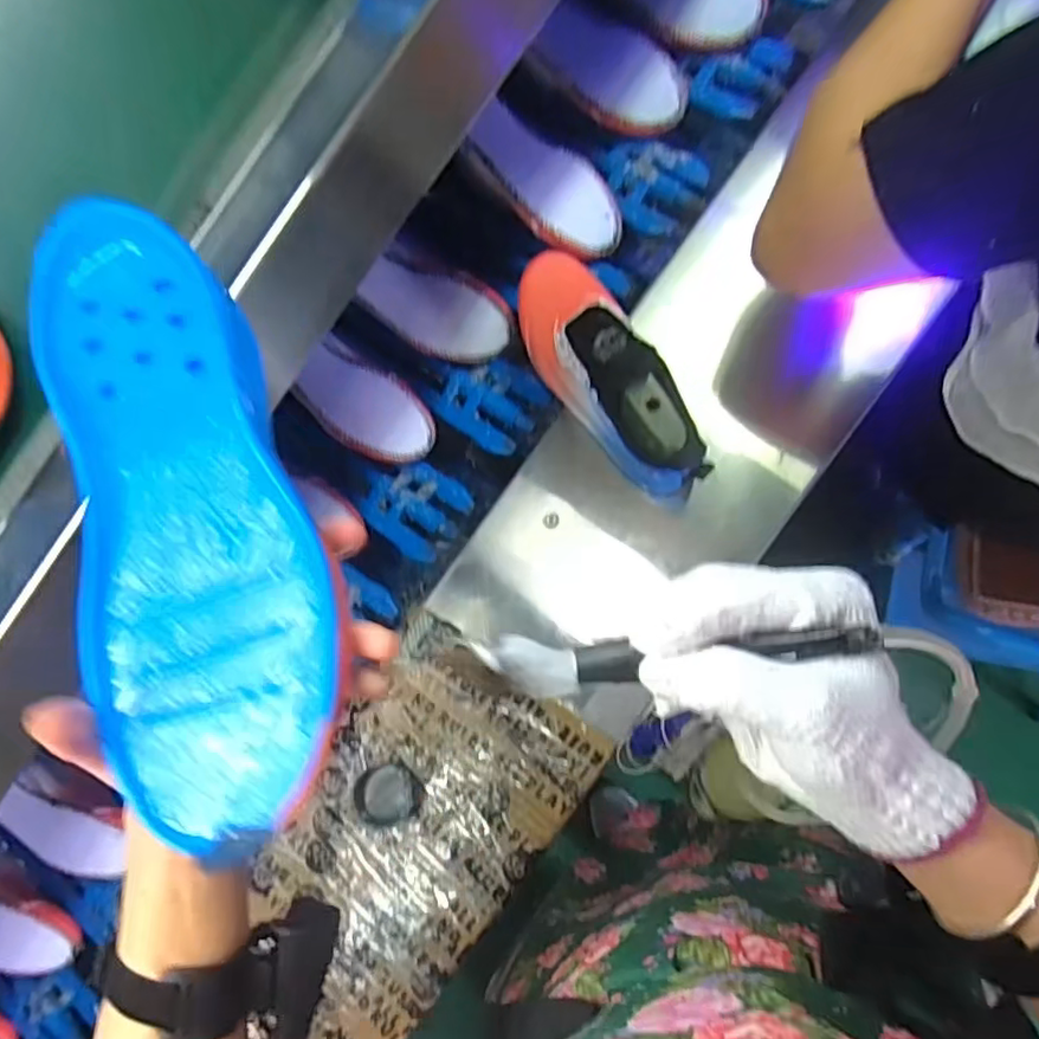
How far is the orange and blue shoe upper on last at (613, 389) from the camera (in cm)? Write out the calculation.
Endpoints: (522, 271), (694, 484)
Real size ≈ 24.9 cm
Apparent size = √((694 - 522)² + (484 - 271)²) = 274 px
Focal length ≈ 700 px
Distance = focal length × real size / apparent size = 700 × 24.9 / 274 = 63.6 cm
